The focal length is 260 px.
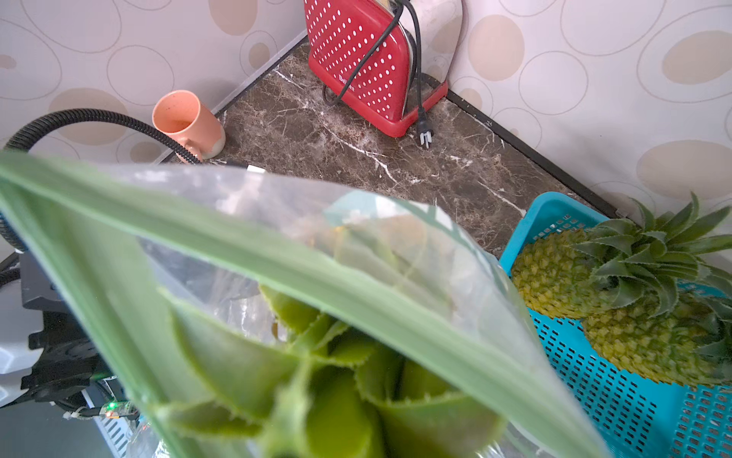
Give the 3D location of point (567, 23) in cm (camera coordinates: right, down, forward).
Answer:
(28.7, -26.9, 36.1)

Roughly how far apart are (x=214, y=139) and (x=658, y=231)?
25.55 inches

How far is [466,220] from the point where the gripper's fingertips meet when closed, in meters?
0.428

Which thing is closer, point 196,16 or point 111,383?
point 111,383

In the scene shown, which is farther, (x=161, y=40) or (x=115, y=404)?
(x=161, y=40)

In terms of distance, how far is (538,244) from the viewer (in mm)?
373

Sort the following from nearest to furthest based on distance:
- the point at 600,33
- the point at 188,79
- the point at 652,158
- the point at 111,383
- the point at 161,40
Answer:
the point at 600,33
the point at 652,158
the point at 111,383
the point at 161,40
the point at 188,79

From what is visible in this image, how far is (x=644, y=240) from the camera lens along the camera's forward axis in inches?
9.51

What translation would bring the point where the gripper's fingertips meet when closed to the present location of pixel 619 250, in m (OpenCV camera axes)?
(0.253, -0.030, 0.159)

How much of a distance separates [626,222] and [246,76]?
0.762 m

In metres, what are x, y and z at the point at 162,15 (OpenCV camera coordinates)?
(-0.357, -0.349, 0.452)

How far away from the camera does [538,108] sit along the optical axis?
47.3 cm

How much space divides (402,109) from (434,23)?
0.126 m

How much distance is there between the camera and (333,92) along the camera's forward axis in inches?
22.43

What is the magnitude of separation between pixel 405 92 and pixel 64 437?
77.0 centimetres

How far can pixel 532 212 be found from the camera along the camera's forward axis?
36.3 cm

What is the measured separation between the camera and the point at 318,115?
55.6cm

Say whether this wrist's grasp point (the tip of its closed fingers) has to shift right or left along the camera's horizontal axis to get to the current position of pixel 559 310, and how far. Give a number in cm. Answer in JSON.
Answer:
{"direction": "right", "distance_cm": 26.7}

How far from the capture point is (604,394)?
0.387m

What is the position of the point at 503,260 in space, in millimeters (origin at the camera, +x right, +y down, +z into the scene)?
(189, 42, 348)

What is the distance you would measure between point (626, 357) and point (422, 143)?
0.424m

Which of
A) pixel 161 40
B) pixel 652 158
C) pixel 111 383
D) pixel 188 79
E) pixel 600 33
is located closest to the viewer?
pixel 600 33

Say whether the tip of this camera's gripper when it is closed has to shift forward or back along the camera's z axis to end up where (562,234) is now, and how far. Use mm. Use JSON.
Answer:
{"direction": "forward", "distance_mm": 254}

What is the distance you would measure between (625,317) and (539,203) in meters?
0.170

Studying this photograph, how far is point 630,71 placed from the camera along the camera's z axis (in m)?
0.347

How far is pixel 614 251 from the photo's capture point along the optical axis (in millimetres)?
263

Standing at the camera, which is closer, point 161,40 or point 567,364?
point 567,364
